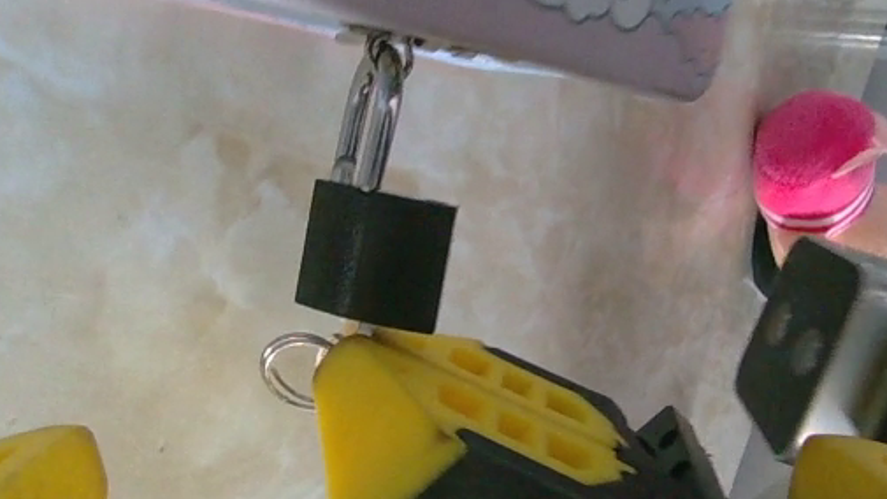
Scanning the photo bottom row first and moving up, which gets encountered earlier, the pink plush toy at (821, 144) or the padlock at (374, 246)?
The padlock

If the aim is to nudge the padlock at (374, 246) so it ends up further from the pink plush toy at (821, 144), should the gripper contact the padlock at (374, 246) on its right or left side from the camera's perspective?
Right

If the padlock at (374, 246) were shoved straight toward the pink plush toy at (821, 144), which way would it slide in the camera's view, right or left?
Right

